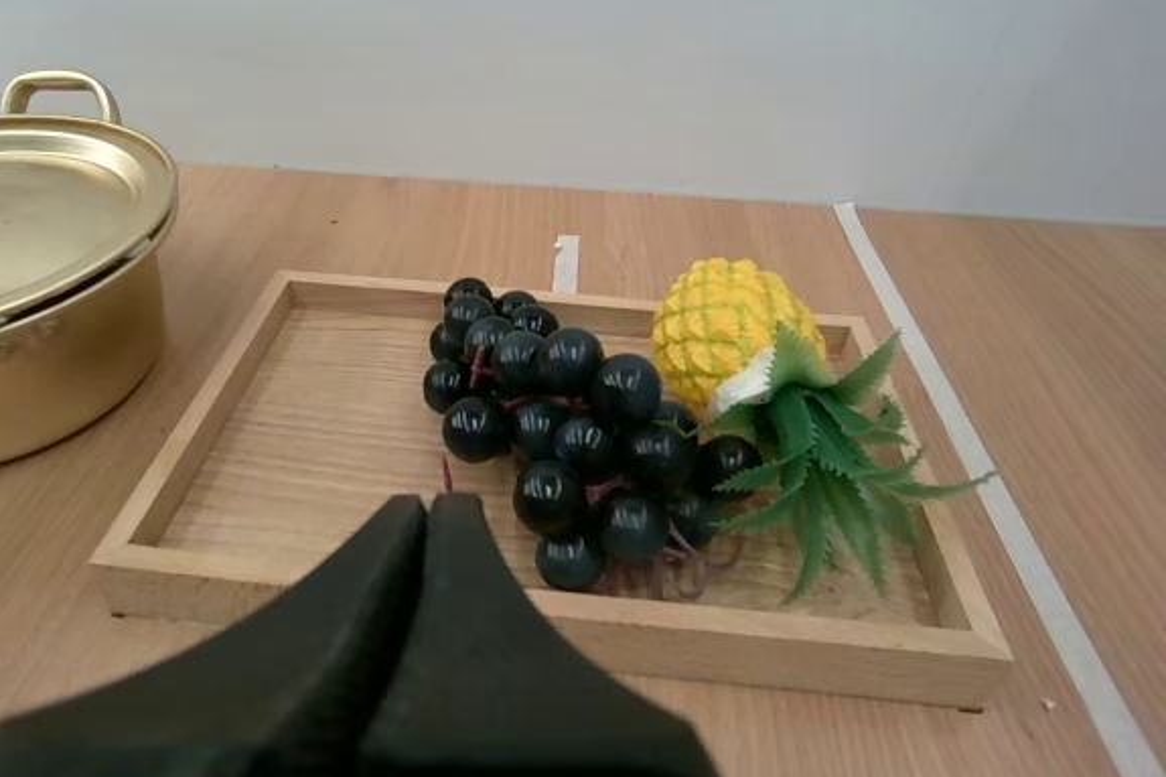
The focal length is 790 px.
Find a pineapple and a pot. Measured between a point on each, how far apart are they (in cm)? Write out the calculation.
Pineapple: pixel (741, 345), depth ~ 26.5 cm
Pot: pixel (19, 226), depth ~ 28.1 cm
Offset in the image plane ~ 25.9 cm
Depth offset = 28.1 - 26.5 = 1.6 cm
Total distance = sqrt(offset in the image plane**2 + depth offset**2) = sqrt(25.9**2 + 1.6**2) = 25.9 cm
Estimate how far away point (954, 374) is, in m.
0.34
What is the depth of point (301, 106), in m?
0.47
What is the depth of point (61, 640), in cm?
23.1
